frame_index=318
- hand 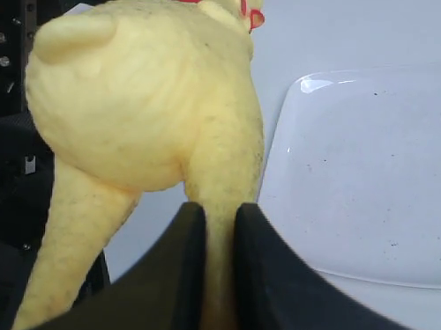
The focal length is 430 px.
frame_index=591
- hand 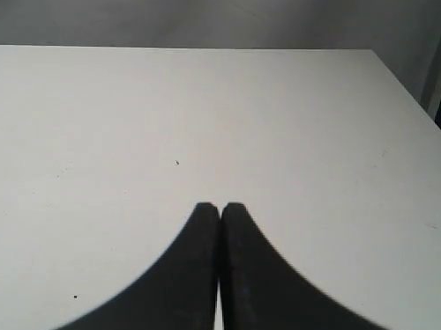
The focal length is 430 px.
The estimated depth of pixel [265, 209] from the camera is 0.391 meters.
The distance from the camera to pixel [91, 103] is 0.521 meters.
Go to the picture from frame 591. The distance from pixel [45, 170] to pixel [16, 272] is 0.120 meters.
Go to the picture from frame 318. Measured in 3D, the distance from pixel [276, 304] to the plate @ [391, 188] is 0.394 meters.
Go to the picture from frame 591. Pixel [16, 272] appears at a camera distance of 0.325 meters.
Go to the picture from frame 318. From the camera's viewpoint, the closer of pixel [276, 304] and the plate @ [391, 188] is pixel [276, 304].
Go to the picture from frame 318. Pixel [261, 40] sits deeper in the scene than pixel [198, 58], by 0.478 meters.
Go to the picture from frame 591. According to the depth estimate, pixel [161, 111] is 0.512 meters from the camera.
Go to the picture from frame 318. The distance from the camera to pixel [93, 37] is 0.123 meters.
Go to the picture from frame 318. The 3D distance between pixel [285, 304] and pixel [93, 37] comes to 0.092 meters.
